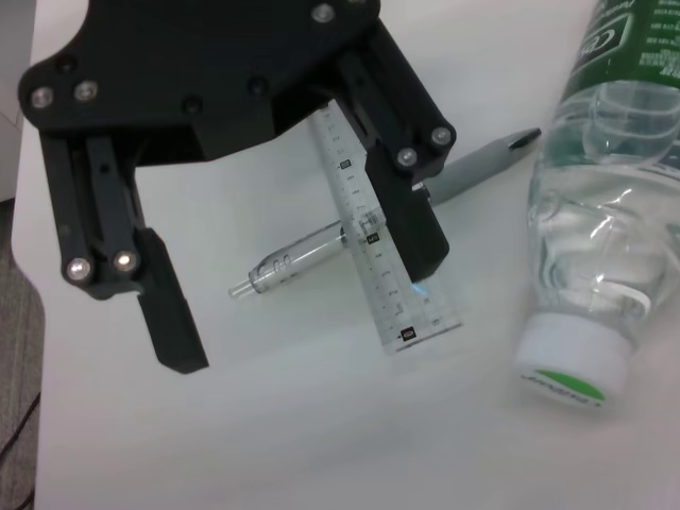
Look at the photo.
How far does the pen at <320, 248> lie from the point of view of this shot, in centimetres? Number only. 27.4
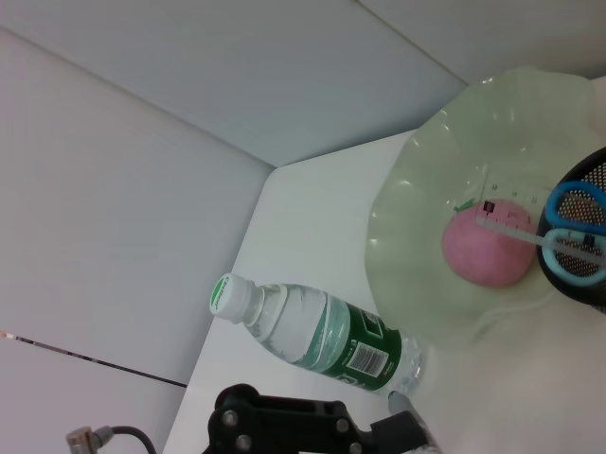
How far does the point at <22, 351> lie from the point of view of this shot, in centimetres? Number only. 73.7
